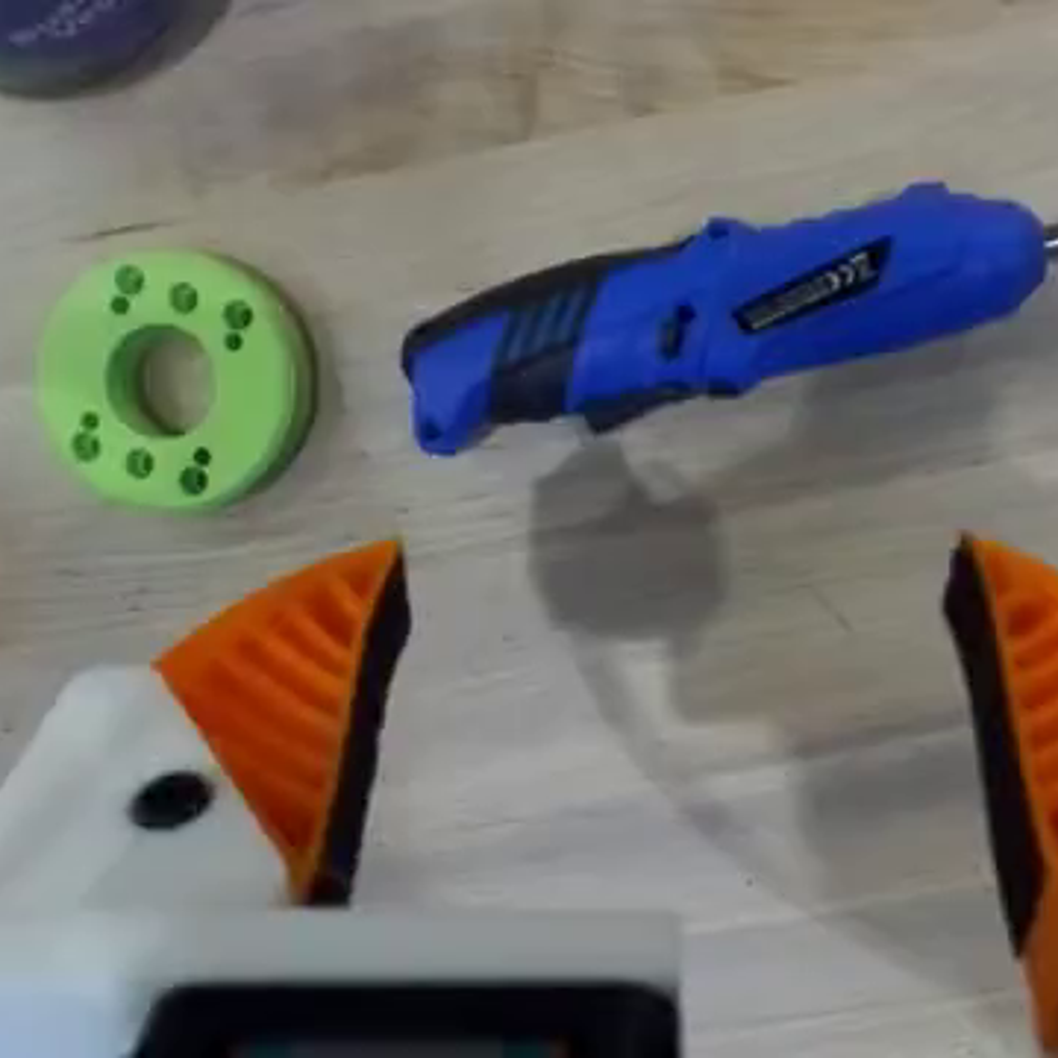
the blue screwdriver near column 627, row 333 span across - 4.6 cm.
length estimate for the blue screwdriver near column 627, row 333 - 19.8 cm.
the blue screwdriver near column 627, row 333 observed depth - 31.3 cm.
